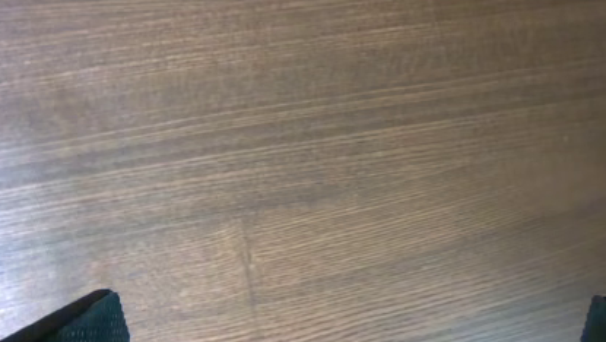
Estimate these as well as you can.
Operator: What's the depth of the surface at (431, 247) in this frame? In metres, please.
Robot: Roughly 0.320m.
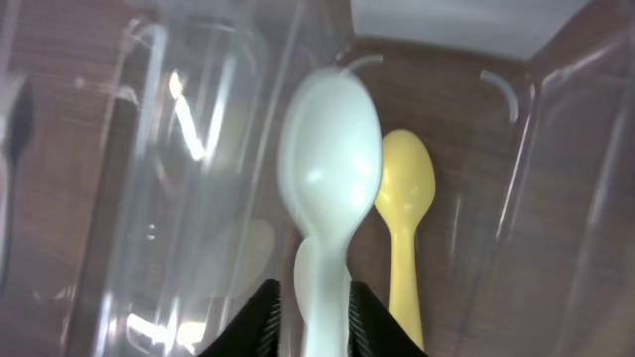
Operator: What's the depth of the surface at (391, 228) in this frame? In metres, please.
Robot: Roughly 0.175m.
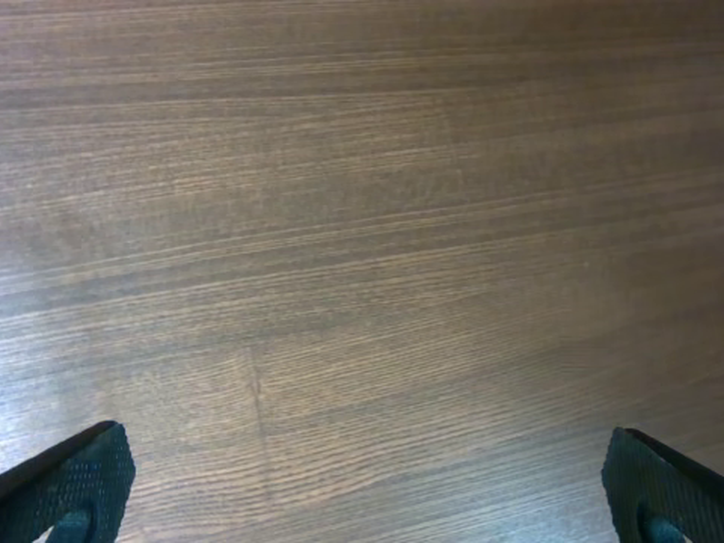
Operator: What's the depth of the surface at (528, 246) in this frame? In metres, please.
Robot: Roughly 0.350m.
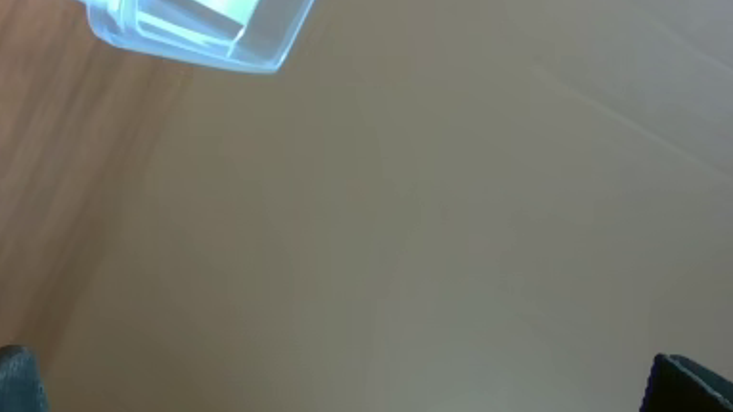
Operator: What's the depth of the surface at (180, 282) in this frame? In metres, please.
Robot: Roughly 0.620m.
